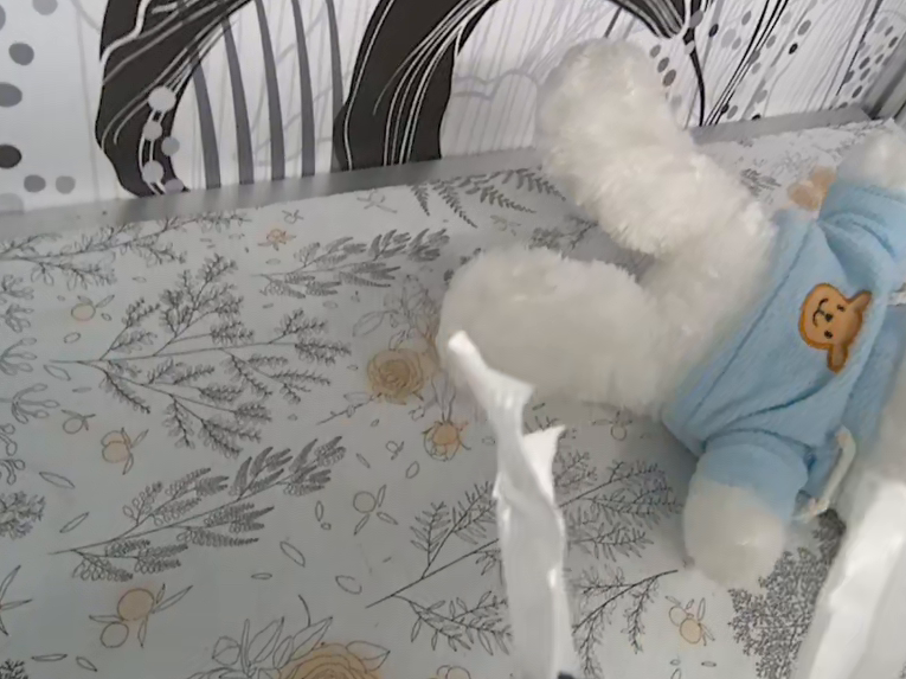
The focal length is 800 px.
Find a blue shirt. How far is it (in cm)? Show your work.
Location: (796, 378)
Opposite edges: (734, 484), (901, 195)
Apparent size = √((901 − 734)² + (484 − 195)²) = 334 px
Actual size ≈ 15.9 cm
Depth = focal length × actual size / apparent size = 800 × 15.9 / 334 = 38.1 cm
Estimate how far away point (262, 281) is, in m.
0.395
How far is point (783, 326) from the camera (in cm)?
36.2
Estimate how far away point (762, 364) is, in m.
0.361
